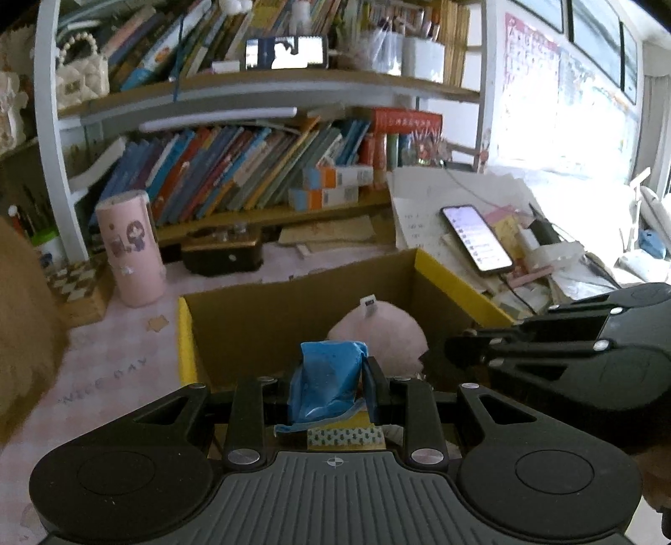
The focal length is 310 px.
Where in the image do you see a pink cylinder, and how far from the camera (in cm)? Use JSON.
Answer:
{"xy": [130, 247], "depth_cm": 36.8}

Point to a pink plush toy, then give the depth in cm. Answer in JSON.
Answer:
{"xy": [381, 335], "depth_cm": 23.9}

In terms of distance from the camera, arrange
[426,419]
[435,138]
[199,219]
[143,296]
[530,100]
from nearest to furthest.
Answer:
1. [426,419]
2. [143,296]
3. [199,219]
4. [435,138]
5. [530,100]

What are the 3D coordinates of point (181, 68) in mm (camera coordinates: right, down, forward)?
(-296, -419, 431)

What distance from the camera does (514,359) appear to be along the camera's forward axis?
0.395 ft

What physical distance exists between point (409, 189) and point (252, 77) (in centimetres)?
36.7

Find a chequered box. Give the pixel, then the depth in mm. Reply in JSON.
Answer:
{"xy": [79, 285], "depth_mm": 378}

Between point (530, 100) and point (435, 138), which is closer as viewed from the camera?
point (435, 138)

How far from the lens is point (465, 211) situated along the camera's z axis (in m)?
0.535

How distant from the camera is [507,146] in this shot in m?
1.113

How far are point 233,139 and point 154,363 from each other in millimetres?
446

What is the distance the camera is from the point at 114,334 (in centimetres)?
36.1

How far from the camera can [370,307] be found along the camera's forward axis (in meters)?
0.236

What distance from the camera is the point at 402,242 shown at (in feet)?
1.701

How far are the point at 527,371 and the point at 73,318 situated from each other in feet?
1.778

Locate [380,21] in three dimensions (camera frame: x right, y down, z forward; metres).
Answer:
(0.083, -0.516, 0.436)

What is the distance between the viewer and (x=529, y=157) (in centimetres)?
118.6

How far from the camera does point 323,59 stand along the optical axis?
471 mm

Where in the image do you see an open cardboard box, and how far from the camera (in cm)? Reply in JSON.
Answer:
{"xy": [272, 318], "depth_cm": 28.6}

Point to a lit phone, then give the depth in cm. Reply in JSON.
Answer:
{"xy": [476, 239], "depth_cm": 49.2}

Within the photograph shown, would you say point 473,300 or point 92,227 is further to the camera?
point 92,227

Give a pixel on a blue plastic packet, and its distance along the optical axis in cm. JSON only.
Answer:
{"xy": [331, 364], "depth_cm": 13.9}

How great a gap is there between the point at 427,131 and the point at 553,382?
2.569 ft
